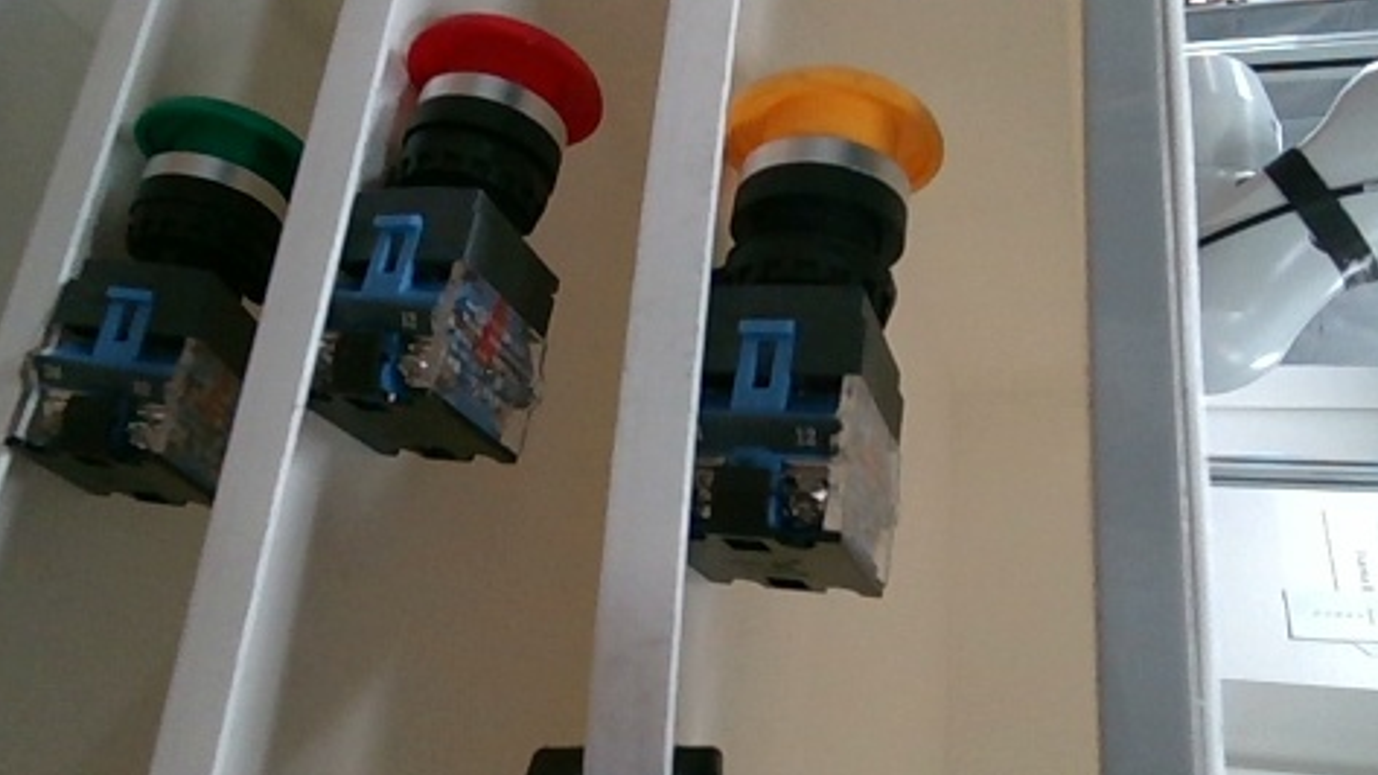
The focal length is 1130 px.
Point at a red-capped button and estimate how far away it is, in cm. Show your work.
Pixel: (476, 42)
Endpoints: (421, 35), (601, 103)
Size in the image = sqrt((601 - 421)**2 + (103 - 35)**2) = 192 px
Real size ~ 3.5 cm
Depth = focal length * real size / size in the image = 1130 * 3.5 / 192 = 20.6 cm
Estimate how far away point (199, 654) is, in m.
0.169
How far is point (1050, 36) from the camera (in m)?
0.232
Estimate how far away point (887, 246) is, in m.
0.177
